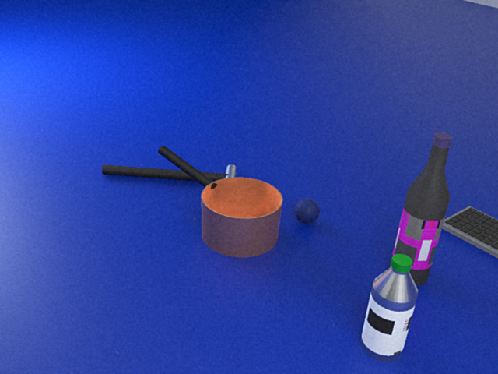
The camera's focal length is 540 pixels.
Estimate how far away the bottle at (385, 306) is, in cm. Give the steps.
True span ~ 6.7 cm
Opposite edges: (369, 302), (413, 313)
Span in the image = sqrt((413 - 369)**2 + (313 - 302)**2) = 45 px
Depth = focal length * true span / span in the image = 540 * 6.7 / 45 = 80.4 cm
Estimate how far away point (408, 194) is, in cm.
99.0
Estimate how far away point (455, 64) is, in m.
2.49
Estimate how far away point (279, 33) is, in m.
2.82
